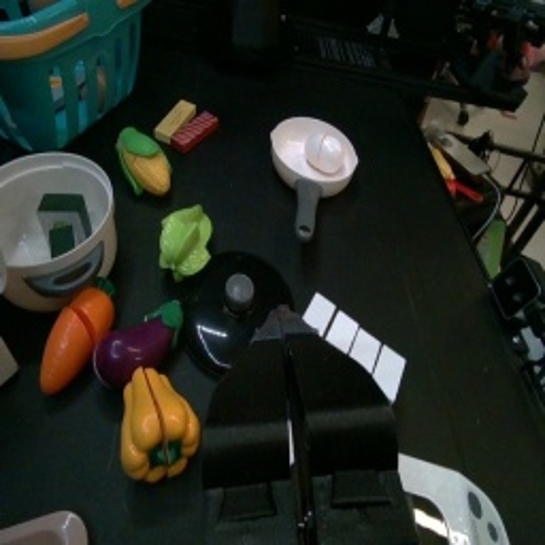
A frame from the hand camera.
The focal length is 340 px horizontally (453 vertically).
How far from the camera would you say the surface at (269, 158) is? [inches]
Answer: about 20.3in
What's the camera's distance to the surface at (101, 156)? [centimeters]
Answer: about 45.8cm
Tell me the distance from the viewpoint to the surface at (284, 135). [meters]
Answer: about 0.511m
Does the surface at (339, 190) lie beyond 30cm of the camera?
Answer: yes
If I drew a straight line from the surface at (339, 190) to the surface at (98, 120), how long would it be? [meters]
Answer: about 0.364m
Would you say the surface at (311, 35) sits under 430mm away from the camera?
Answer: no
